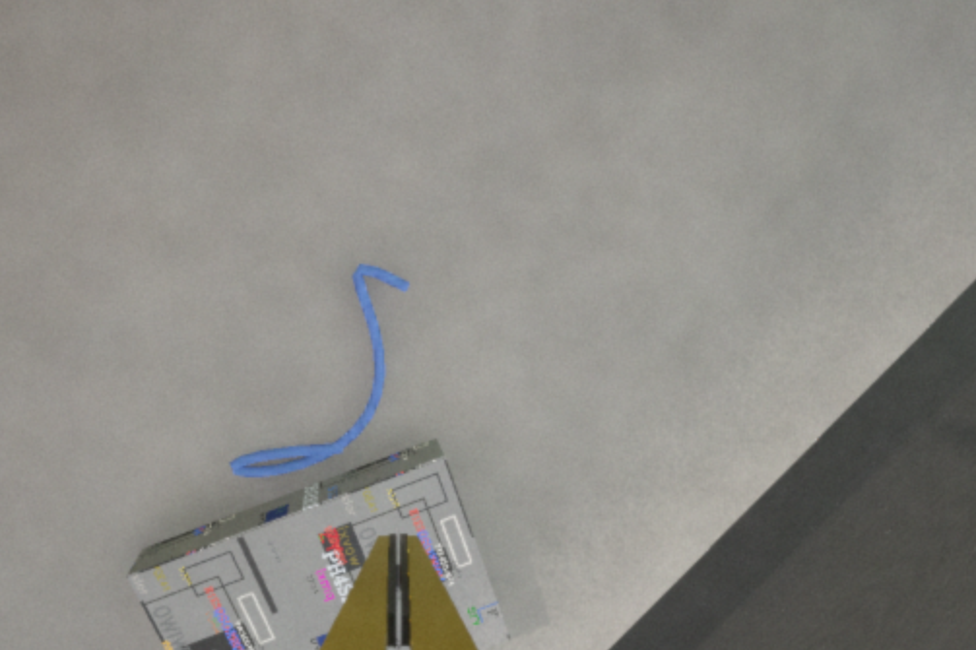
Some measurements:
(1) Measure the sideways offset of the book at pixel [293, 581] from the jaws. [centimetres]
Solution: Compared with the fingertips, the book at pixel [293, 581] sits off to the side by 6.3 centimetres to the left.
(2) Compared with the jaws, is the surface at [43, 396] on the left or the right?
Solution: In this image, the surface at [43, 396] sits on the gripper's left.
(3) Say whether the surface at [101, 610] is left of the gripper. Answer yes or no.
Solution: yes
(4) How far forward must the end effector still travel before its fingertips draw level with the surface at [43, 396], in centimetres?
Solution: In the gripper's forward direction, the gap from the tips to the surface at [43, 396] measures 19.0 centimetres.
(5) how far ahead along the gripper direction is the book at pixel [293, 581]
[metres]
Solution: The forward distance from the fingertips along the gripper's pointing direction to the book at pixel [293, 581] is 0.179 metres.
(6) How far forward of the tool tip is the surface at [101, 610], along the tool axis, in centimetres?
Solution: Along the gripper's pointing direction, the surface at [101, 610] lies ahead of the fingertips by 19.8 centimetres.
